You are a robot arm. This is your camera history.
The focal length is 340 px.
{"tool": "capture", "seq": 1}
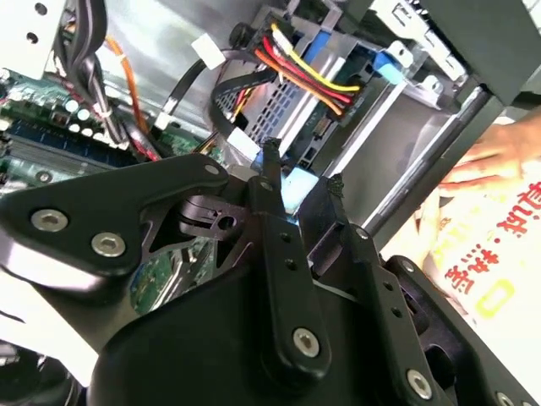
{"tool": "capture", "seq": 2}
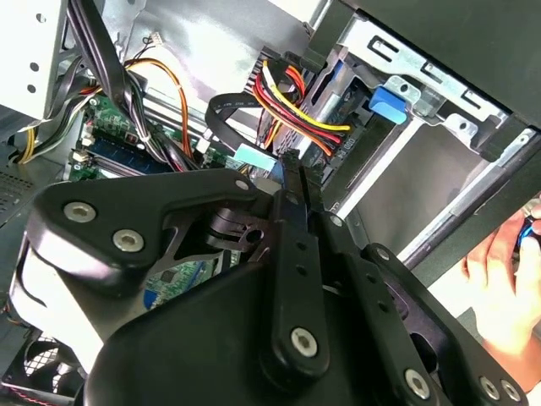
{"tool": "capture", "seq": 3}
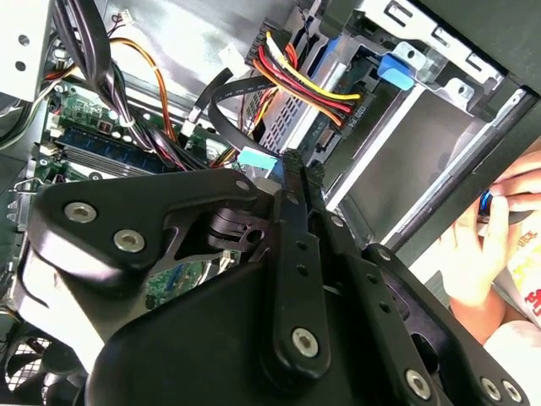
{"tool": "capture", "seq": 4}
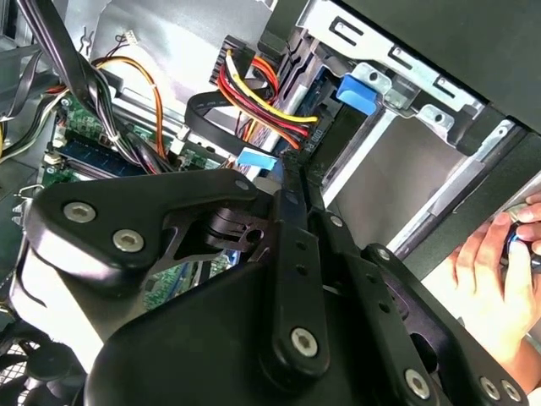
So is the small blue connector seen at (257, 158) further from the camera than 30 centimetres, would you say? No
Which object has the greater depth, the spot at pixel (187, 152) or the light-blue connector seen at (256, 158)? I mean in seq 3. The spot at pixel (187, 152)
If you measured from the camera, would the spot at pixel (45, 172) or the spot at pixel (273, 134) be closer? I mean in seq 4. The spot at pixel (273, 134)
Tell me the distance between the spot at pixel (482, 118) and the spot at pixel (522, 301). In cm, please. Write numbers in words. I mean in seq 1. Fifty-one centimetres
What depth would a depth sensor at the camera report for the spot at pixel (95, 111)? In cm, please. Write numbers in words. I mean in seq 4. Twenty-two centimetres
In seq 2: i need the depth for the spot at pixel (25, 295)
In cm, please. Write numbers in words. Eight centimetres
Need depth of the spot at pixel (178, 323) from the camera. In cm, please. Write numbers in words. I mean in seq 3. Six centimetres
